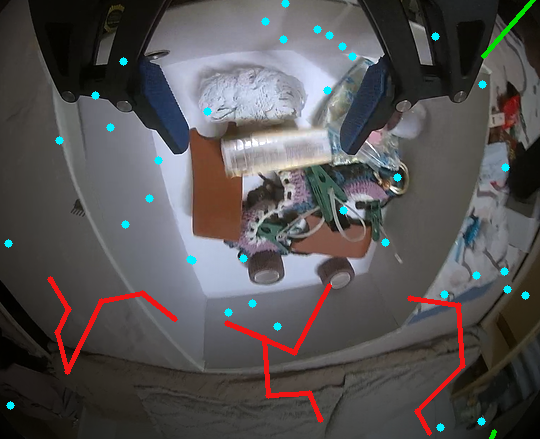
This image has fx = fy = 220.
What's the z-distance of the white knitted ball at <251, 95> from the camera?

Roughly 13.5 cm

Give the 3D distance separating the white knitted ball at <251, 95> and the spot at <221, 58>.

Roughly 6.1 cm

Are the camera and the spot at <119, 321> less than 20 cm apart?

Nope

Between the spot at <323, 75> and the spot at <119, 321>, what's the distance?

Roughly 58.0 cm

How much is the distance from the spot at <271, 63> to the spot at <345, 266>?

Roughly 25.2 cm

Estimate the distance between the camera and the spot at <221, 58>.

Roughly 15.0 cm

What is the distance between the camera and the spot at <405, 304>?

Roughly 22.5 cm

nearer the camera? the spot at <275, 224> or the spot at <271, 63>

The spot at <271, 63>

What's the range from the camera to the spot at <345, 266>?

Roughly 27.7 cm

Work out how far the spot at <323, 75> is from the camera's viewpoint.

Roughly 16.6 cm

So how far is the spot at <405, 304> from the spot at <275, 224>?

Roughly 19.4 cm

